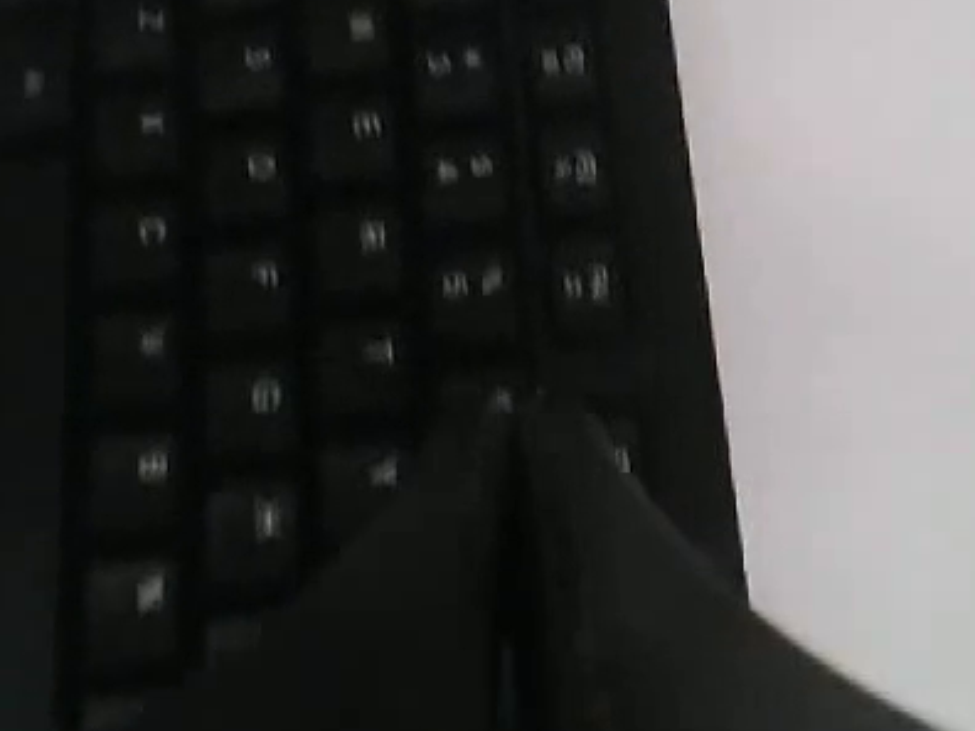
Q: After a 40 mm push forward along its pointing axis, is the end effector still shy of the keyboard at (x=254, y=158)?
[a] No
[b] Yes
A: [b] Yes
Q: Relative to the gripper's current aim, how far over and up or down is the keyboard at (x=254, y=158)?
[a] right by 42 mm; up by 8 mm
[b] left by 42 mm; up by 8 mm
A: [b] left by 42 mm; up by 8 mm
